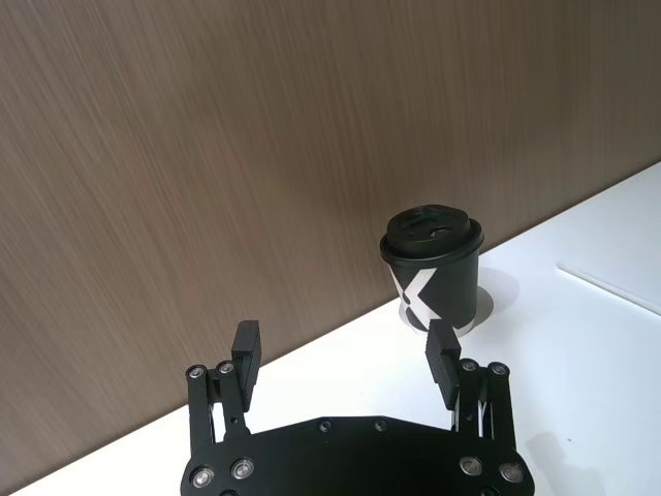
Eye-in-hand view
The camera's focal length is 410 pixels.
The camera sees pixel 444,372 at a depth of 15.8 centimeters.
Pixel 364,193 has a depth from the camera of 41.3 centimeters.
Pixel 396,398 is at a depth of 33.8 centimeters.
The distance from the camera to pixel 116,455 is 36.6 centimeters.
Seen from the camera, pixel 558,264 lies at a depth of 44.3 centimeters.
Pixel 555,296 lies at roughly 39.8 centimeters from the camera.
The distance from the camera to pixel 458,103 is 42.7 centimeters.
